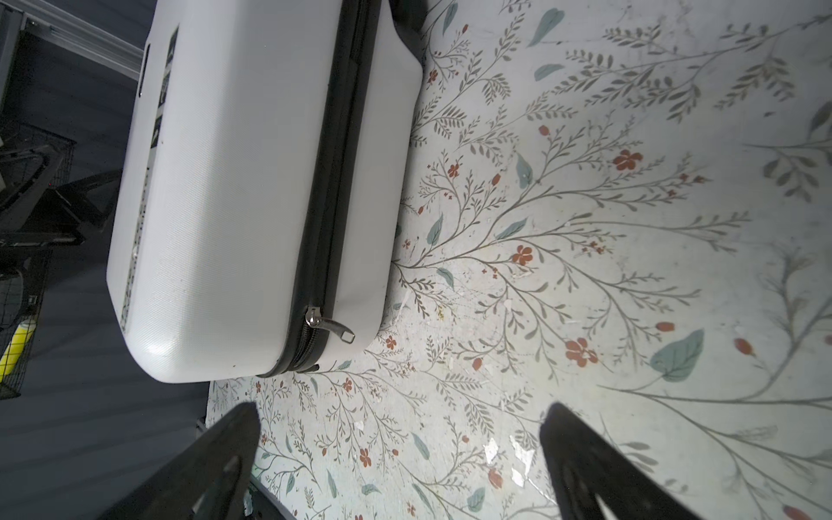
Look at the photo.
Q: fingertips to the luggage at (x=258, y=210), forward component along the gripper's axis only?
(A) 3.0 centimetres (B) 6.2 centimetres (C) 12.9 centimetres
A: (C) 12.9 centimetres
Q: Forward distance along the gripper's pointing direction, fingertips to the zipper slider at (x=316, y=320)?
(A) 5.5 centimetres (B) 25.6 centimetres (C) 11.9 centimetres
A: (C) 11.9 centimetres
Q: What's the planar correction from the current tool axis to the luggage at (x=258, y=210)?
(A) right 9.4 centimetres / up 2.3 centimetres (B) left 9.4 centimetres / up 2.3 centimetres (C) right 9.4 centimetres / down 2.3 centimetres (D) left 9.4 centimetres / down 2.3 centimetres
A: (B) left 9.4 centimetres / up 2.3 centimetres
Q: Would you need to slide right to line up with the zipper slider at (x=316, y=320)?
(A) Yes (B) No
A: (B) No
